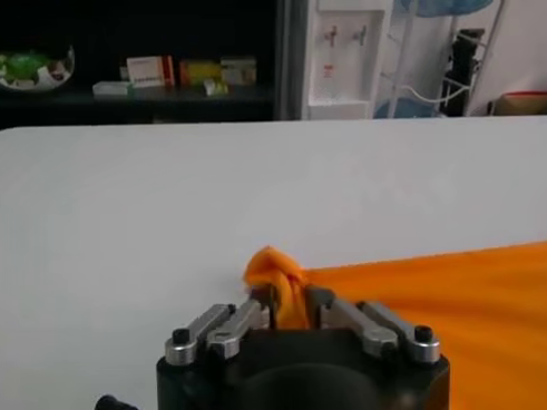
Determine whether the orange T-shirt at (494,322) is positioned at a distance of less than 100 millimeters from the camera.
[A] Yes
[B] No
[B] No
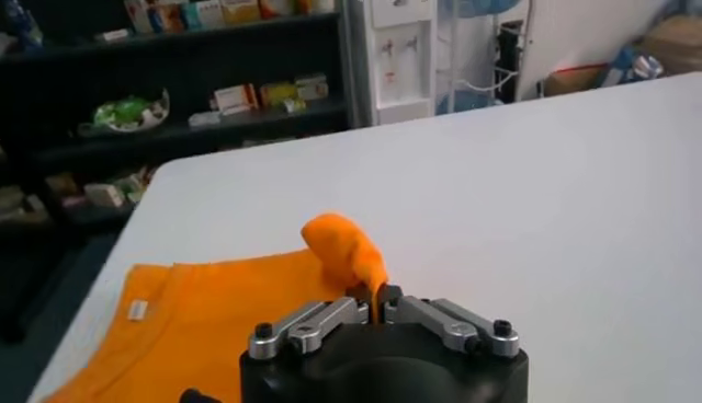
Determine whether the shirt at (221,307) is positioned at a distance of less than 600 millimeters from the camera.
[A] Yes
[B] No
[A] Yes
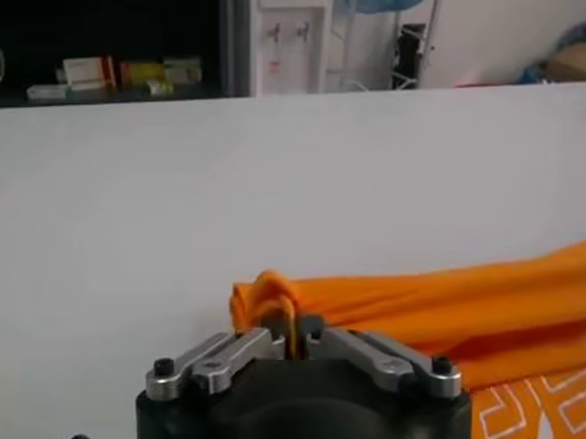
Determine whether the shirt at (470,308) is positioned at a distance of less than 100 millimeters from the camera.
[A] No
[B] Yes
[A] No
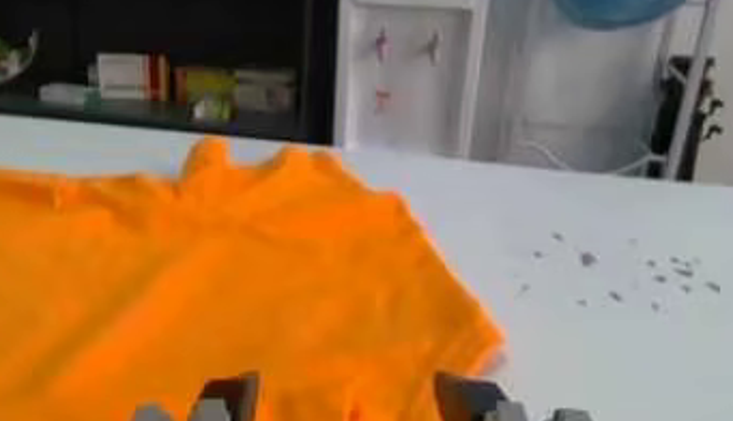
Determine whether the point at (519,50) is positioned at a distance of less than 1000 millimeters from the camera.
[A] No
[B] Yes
[A] No
